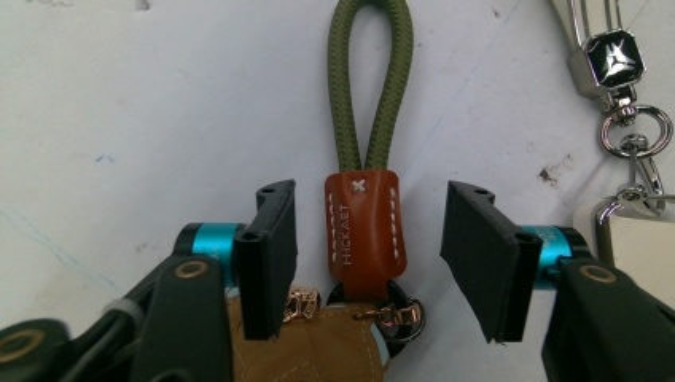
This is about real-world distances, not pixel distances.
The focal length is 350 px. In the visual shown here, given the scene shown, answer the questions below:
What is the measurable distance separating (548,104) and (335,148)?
0.07m

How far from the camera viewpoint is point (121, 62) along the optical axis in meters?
0.12

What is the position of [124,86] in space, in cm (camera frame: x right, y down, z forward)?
(-7.7, -3.8, 12.4)

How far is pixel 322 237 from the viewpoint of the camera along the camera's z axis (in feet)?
0.38

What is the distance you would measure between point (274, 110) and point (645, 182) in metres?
0.12

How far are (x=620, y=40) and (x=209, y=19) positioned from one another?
0.14 m

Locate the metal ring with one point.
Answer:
(395, 312)

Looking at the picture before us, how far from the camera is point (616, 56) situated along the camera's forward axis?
0.349ft

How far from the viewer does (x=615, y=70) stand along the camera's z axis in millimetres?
106

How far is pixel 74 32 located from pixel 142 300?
4.64 inches

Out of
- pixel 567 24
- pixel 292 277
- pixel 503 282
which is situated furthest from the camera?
pixel 567 24

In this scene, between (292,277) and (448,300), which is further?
(448,300)

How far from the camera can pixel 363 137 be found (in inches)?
4.65

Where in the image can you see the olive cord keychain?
(371, 88)

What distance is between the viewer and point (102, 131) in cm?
12.4

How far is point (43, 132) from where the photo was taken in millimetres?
125

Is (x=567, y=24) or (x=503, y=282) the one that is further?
(x=567, y=24)

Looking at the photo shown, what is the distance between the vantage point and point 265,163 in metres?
0.12

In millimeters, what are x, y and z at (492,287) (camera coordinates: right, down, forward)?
(32, 20, 71)
